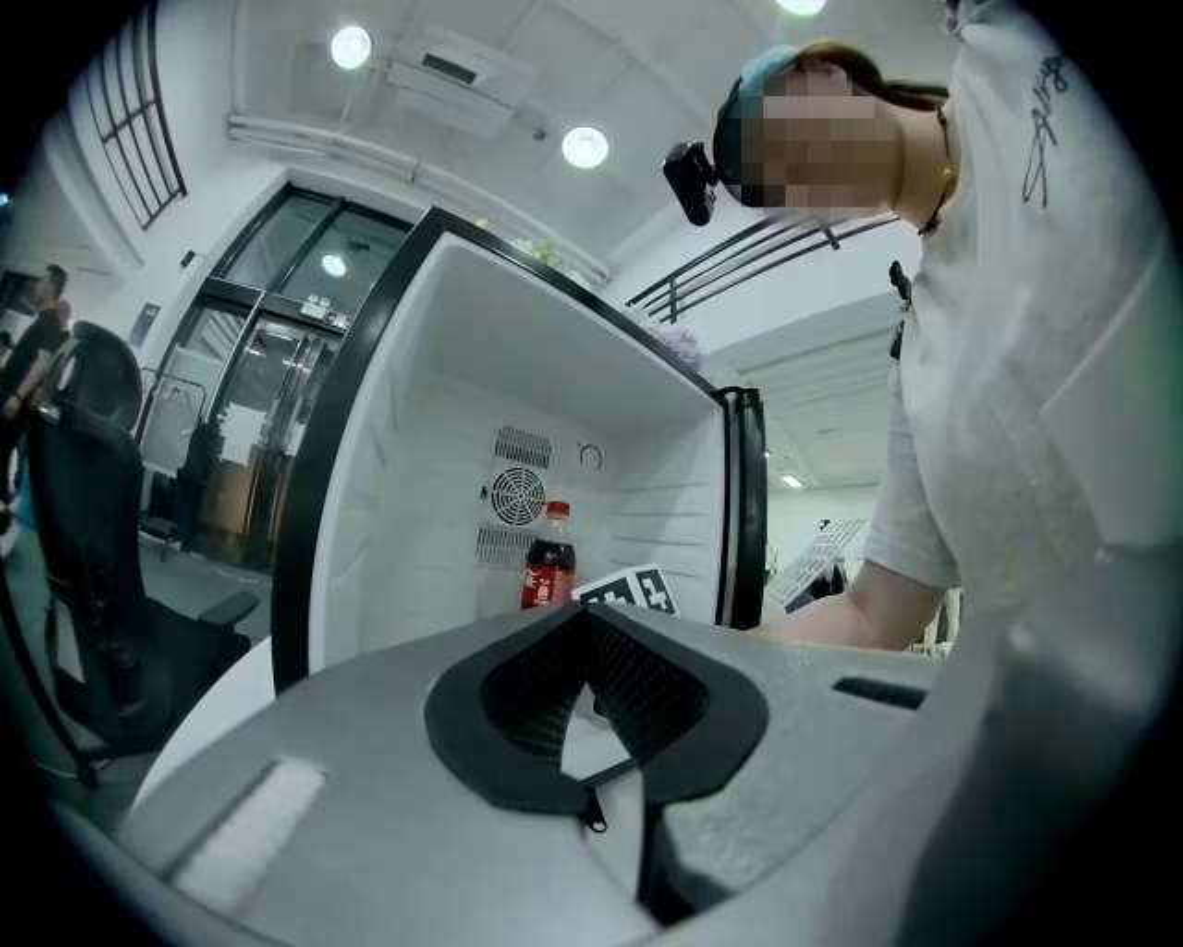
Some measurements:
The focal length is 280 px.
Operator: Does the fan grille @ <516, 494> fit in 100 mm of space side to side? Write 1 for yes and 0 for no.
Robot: 1
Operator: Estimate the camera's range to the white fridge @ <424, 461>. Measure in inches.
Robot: 12.7 in.
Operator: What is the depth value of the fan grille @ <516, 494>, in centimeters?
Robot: 38.9 cm.
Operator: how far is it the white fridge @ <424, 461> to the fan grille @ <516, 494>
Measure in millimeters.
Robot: 132 mm.
